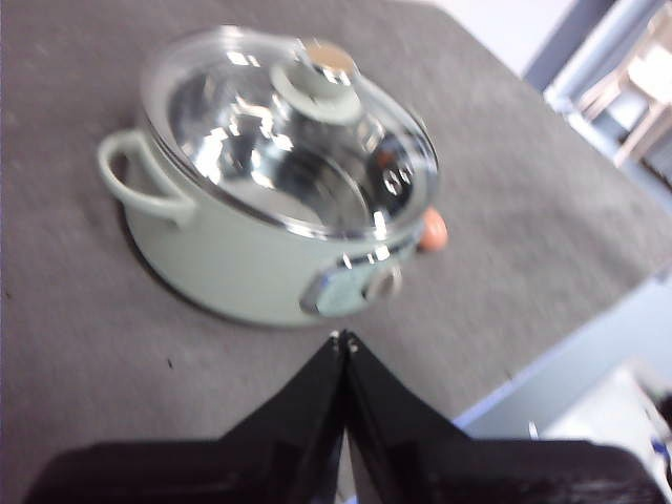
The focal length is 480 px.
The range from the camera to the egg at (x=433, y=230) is 21.3 in.
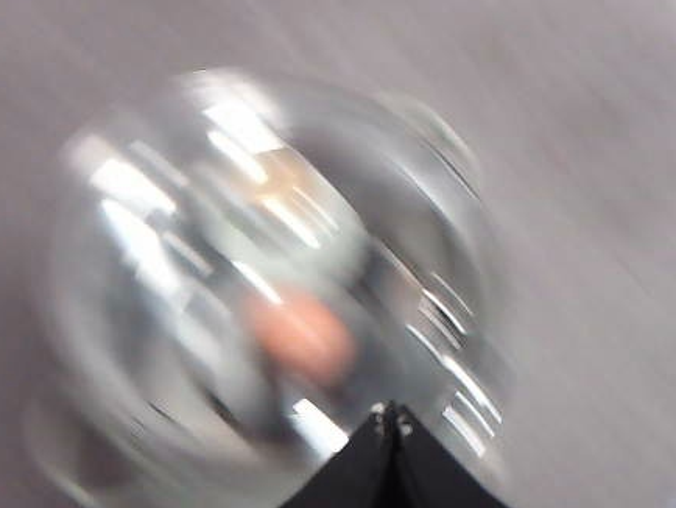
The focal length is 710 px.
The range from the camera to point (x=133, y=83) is 24.9 in.
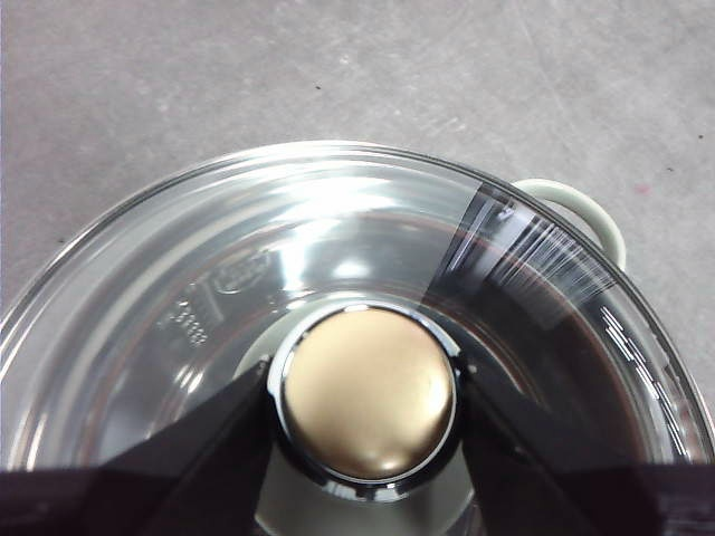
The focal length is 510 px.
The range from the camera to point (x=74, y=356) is 6.6 in.
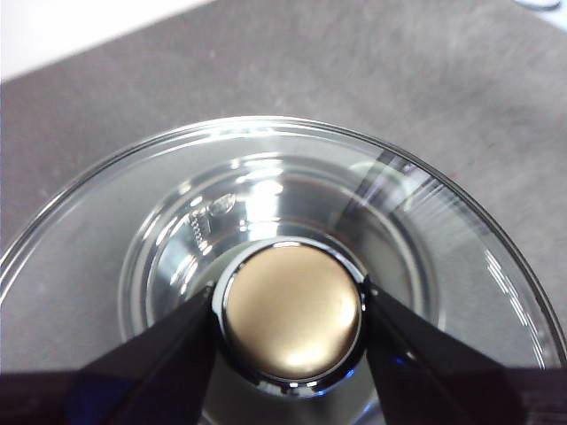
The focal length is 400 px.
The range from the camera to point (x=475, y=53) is 27.8 in.
